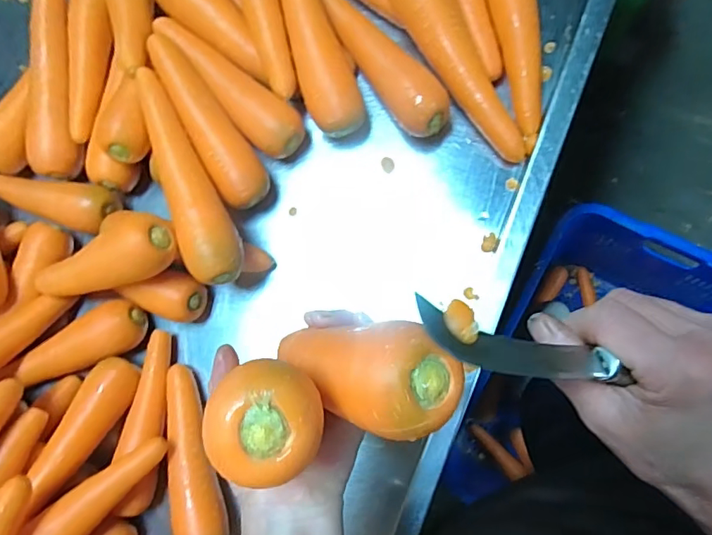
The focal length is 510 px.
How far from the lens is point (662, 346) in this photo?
210mm

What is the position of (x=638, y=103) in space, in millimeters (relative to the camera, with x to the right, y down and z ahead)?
(668, -377, 1232)

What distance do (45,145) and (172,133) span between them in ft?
0.557

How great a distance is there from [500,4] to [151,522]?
62.1 cm

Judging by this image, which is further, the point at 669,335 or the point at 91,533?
the point at 91,533

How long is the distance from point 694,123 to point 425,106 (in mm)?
1049

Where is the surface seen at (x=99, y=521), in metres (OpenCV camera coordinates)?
(-0.234, 0.235, 0.459)

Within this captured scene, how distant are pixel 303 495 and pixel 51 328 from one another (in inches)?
16.53

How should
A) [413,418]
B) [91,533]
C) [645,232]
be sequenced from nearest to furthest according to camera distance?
[413,418] → [91,533] → [645,232]

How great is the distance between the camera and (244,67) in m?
0.556

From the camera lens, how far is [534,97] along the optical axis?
500 millimetres

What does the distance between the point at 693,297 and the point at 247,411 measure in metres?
1.067

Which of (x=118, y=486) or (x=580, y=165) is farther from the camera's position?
(x=580, y=165)

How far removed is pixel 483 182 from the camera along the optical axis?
511 millimetres

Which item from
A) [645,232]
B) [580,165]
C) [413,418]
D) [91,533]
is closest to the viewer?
[413,418]

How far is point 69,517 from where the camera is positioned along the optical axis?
1.470 feet

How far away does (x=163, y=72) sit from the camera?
0.537 meters

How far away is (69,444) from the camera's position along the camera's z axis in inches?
19.07

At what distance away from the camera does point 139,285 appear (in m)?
0.521

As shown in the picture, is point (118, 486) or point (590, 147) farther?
point (590, 147)

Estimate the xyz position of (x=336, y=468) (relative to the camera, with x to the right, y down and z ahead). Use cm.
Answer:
(-1.0, 11.3, 27.6)

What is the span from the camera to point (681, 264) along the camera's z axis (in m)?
0.971

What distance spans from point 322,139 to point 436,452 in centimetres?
33.4
